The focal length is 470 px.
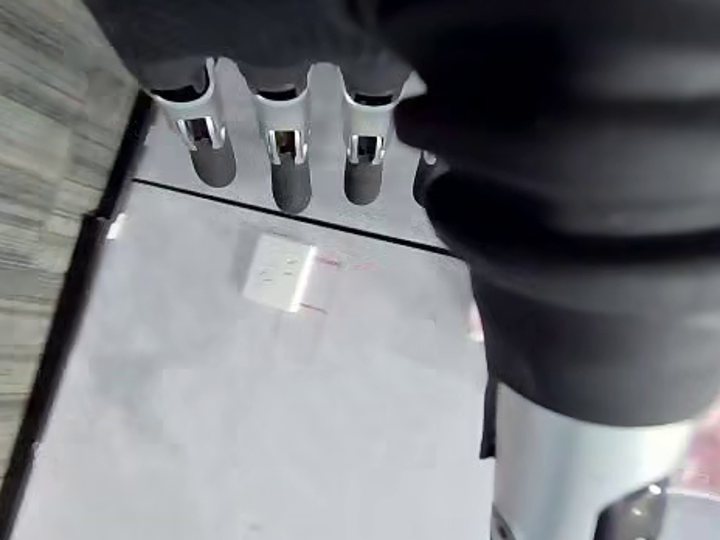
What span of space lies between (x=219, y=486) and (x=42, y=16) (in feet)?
1.95

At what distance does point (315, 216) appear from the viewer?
564 millimetres

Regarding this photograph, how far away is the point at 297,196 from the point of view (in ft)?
0.69

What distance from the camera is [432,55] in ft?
0.18

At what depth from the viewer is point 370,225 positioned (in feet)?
1.73

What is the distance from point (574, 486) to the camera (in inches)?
2.52

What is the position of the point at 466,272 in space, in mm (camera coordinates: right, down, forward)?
(106, 2, 469)

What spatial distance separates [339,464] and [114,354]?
0.40 metres

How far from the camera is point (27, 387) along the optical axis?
64.2 centimetres

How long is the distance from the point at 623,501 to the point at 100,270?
0.80m

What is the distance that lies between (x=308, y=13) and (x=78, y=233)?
689 millimetres

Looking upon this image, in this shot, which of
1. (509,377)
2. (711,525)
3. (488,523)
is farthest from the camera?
(488,523)

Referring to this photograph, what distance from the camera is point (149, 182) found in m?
0.70

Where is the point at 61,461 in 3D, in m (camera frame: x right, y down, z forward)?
(-0.451, 0.289, 0.704)

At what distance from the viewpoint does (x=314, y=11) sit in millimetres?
64

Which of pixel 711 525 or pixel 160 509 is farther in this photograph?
pixel 160 509

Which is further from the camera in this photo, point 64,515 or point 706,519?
point 64,515

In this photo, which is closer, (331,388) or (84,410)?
(331,388)

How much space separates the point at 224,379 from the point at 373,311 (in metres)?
0.22

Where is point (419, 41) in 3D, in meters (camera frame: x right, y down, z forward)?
(0.007, -0.027, 0.055)

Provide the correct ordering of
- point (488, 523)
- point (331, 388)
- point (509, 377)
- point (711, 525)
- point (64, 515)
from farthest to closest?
point (64, 515)
point (331, 388)
point (488, 523)
point (711, 525)
point (509, 377)

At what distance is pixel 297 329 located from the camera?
549 mm
